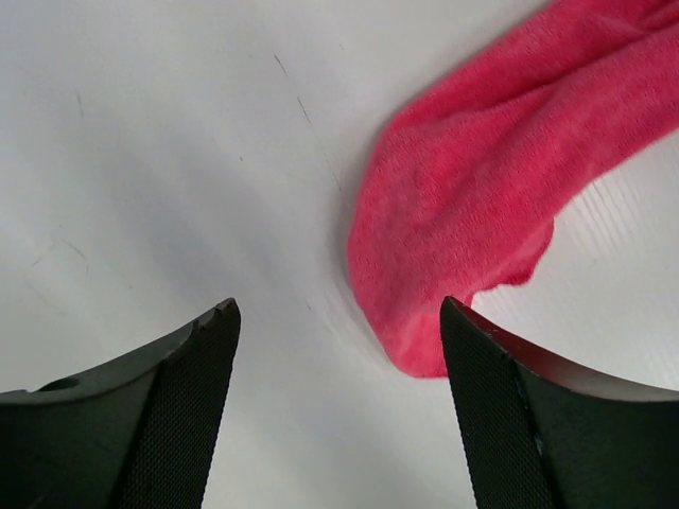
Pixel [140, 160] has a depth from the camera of 23.3 centimeters.
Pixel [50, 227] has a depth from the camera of 24.4 centimeters.
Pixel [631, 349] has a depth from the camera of 25.4 centimeters.
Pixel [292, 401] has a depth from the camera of 26.9 centimeters.
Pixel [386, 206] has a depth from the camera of 22.3 centimeters.
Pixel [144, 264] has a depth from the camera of 24.8 centimeters.
